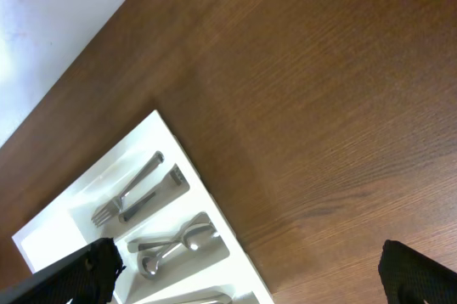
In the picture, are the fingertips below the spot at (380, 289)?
No.
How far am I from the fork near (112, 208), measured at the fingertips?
It's 44.9cm.
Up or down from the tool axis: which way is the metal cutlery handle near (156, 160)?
It's down in the gripper's frame.
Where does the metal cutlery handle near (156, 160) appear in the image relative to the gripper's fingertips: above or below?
The metal cutlery handle near (156, 160) appears above the gripper's fingertips in the image.
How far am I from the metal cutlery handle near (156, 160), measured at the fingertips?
It's 36.3cm.
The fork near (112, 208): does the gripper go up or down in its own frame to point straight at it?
Move down.
